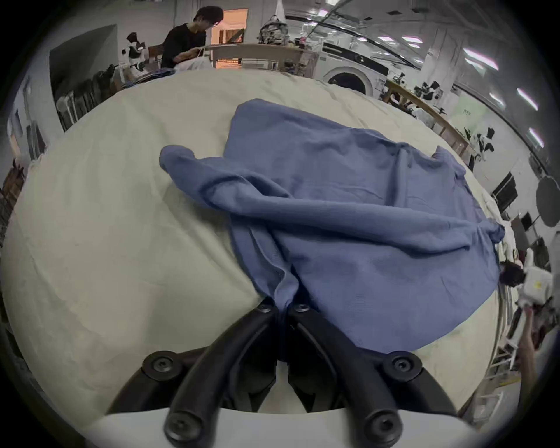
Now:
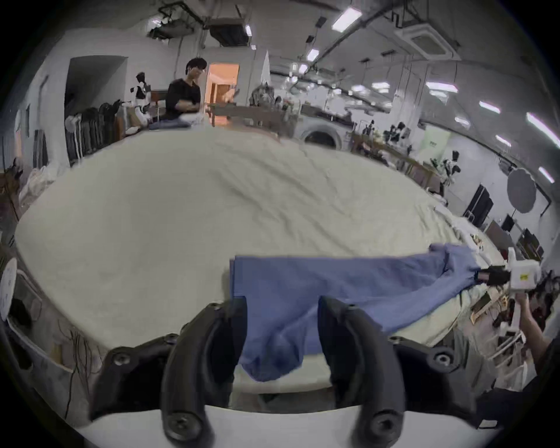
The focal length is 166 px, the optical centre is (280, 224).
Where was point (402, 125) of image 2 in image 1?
[435, 84]
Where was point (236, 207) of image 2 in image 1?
[154, 242]
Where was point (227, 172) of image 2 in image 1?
[177, 132]
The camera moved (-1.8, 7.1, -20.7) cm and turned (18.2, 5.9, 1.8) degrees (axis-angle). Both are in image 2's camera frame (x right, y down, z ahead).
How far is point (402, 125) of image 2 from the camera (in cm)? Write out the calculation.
Match in image 1: (435, 84)
Lens distortion: too large to triangulate
Depth ≈ 312.0 cm
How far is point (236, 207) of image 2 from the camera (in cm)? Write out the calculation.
Match in image 1: (154, 242)
Lens distortion: too large to triangulate
Depth ≈ 28.1 cm
